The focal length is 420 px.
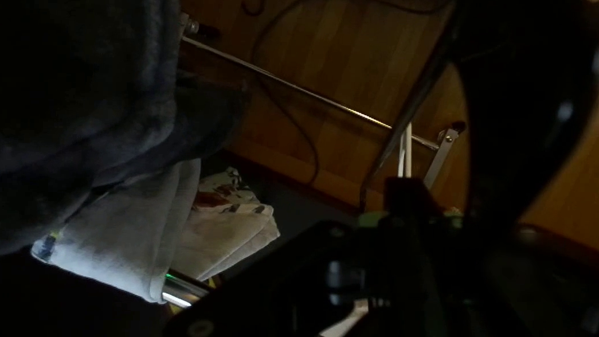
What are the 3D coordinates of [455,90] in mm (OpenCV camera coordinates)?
(416, -209, 1094)

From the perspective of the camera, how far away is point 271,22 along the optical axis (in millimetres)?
1122

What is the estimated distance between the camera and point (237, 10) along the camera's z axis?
1128mm

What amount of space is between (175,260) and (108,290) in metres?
0.506

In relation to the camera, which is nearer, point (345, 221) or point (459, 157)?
point (345, 221)

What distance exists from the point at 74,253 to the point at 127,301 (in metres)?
0.532

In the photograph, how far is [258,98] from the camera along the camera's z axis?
1177mm

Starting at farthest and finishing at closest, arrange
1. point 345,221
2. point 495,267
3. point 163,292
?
point 345,221 → point 163,292 → point 495,267

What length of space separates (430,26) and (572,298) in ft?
3.570

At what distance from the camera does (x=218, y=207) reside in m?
0.504

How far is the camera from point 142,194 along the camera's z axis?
0.376 m

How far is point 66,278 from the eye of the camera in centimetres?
78.7

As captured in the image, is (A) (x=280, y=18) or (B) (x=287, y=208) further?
(A) (x=280, y=18)

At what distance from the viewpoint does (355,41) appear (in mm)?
1104

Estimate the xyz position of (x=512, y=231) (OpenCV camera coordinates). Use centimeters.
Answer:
(6.0, 1.8, 11.5)

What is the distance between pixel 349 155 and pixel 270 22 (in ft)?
1.374

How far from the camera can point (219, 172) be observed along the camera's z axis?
2.191 feet

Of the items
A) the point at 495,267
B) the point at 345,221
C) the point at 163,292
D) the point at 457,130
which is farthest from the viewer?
the point at 457,130

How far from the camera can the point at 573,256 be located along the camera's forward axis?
10.6 cm

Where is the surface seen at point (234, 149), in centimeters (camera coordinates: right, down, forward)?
(-18.5, -5.5, 121.2)

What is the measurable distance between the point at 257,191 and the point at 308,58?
511 millimetres

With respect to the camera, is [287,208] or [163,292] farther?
[287,208]

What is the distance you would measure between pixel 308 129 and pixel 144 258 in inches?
35.03
